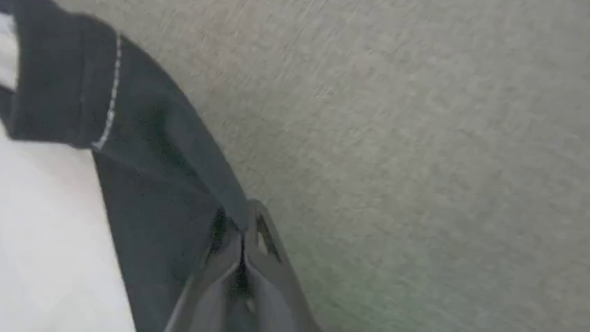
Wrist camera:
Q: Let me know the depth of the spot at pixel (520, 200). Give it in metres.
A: 0.135 metres
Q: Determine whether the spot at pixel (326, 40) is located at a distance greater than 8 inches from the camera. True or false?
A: false
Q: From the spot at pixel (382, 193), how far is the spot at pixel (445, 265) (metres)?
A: 0.033 metres
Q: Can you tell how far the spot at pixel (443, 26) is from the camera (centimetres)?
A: 14.5 centimetres
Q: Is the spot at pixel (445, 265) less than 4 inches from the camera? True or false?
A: false
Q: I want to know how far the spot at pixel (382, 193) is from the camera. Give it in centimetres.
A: 13.1 centimetres
